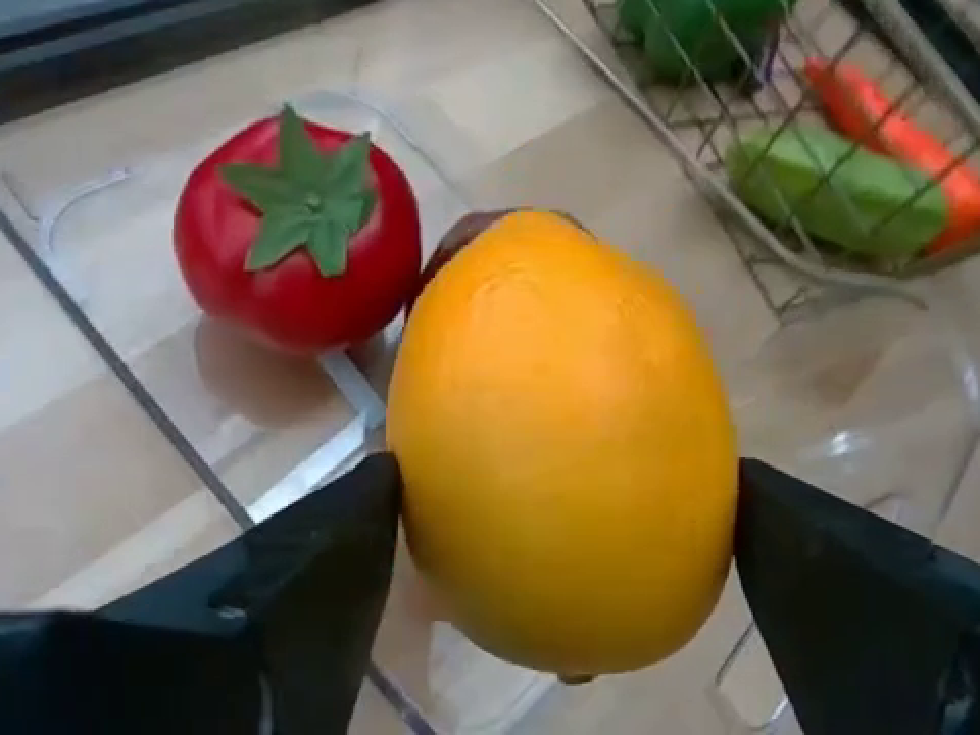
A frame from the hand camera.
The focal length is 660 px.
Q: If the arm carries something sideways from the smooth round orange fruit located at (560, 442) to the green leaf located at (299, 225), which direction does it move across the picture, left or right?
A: left
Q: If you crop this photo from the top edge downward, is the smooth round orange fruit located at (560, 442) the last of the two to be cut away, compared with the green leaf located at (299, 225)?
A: yes
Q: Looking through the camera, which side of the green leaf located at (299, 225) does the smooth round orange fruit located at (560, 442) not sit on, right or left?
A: left
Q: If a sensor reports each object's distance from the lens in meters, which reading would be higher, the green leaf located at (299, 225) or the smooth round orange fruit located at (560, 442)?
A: the green leaf
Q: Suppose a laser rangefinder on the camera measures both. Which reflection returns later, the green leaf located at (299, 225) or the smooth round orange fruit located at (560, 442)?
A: the green leaf
